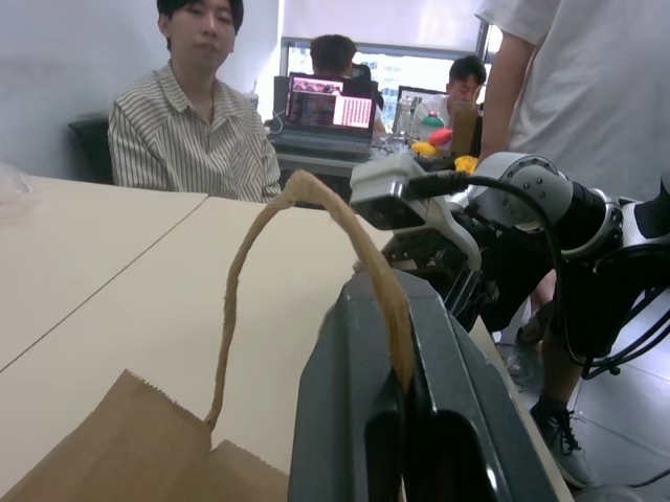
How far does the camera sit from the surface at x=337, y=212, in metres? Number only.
0.074
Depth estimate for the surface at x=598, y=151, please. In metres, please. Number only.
0.843
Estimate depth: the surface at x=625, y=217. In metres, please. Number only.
0.344
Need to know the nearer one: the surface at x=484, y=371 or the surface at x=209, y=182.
surface at x=484, y=371
